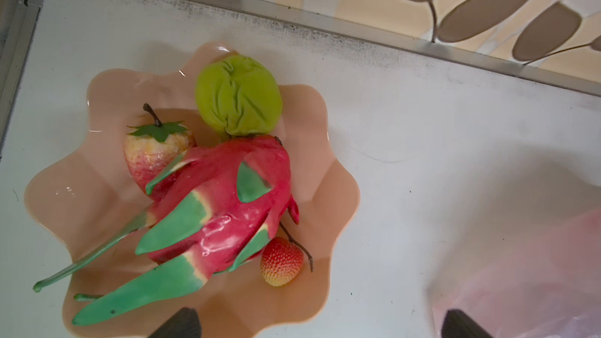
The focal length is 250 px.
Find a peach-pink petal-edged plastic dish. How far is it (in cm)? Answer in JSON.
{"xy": [62, 199], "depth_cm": 19.3}
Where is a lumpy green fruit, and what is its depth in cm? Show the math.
Pixel: (238, 94)
Edge pixels: (202, 118), (275, 79)
Size in the image = sqrt((275 - 202)**2 + (118 - 79)**2) = 83 px
Physical size ~ 6.5 cm
Distance from the camera = focal length * physical size / size in the image = 250 * 6.5 / 83 = 19.6 cm
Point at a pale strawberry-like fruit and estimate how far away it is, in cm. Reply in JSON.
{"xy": [155, 156], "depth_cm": 20.0}
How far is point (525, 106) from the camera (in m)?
0.363
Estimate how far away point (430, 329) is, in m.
0.294
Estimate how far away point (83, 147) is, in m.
0.204
